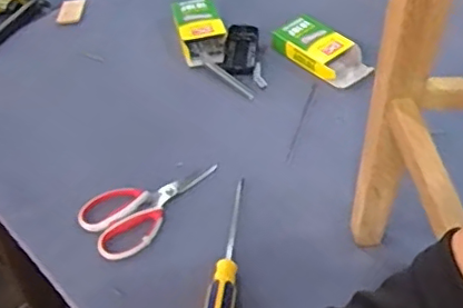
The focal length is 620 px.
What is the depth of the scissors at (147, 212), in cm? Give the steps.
Edges: (86, 231), (218, 165)
Real span across the view: about 19.5 cm
Span in pixels = sqrt((218 - 86)^2 + (231 - 165)^2) = 148 px
Depth = focal length * real span / span in pixels = 620 * 19.5 / 148 = 81.7 cm
